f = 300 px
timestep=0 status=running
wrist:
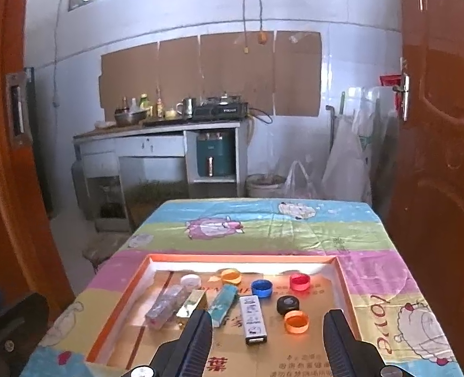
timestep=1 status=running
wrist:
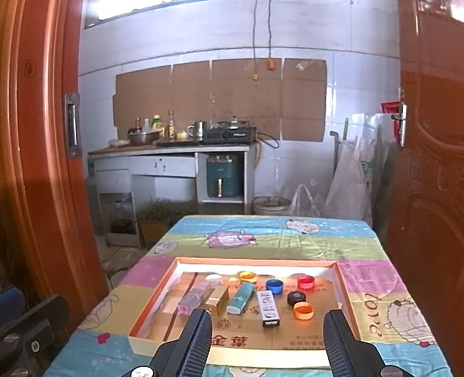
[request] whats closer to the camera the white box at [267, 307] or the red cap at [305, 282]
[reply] the white box
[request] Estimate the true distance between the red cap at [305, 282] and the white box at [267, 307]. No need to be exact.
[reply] 11 cm
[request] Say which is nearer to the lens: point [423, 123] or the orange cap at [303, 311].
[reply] the orange cap at [303, 311]
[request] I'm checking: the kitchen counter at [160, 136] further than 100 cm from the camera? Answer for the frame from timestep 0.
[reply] yes
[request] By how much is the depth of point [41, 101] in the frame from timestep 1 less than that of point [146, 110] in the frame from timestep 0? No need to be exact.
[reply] 163 cm
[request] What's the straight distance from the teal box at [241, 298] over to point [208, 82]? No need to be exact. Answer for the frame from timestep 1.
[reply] 215 cm
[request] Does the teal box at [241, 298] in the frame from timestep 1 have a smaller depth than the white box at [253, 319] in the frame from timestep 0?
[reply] no
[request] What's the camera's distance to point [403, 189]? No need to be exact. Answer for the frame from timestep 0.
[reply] 97 cm
